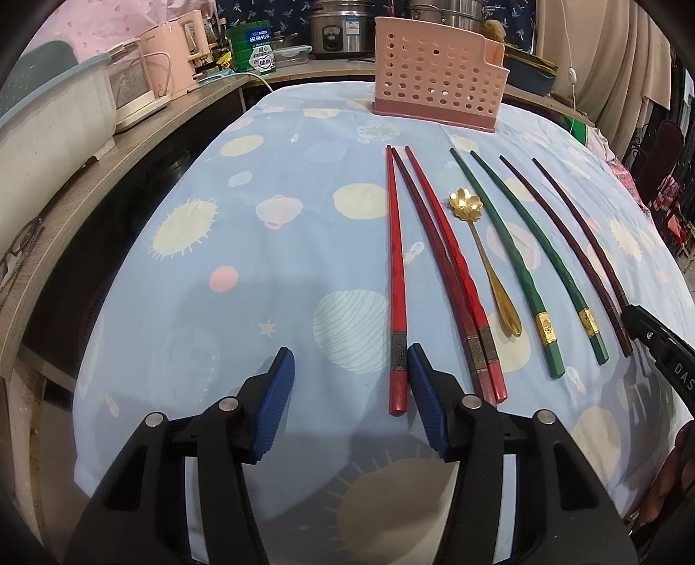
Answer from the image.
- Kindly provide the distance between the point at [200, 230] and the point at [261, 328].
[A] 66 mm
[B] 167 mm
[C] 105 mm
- [C]
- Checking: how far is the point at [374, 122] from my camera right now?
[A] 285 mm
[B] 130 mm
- [A]
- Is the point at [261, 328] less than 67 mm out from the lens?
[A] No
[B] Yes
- [A]
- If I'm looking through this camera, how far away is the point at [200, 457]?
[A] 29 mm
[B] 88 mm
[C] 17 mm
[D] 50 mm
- [D]
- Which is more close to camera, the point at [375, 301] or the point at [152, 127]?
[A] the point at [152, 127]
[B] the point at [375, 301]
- [B]
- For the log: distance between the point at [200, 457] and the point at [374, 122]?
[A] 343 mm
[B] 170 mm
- [A]
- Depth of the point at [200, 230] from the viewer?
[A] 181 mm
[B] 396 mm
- [A]
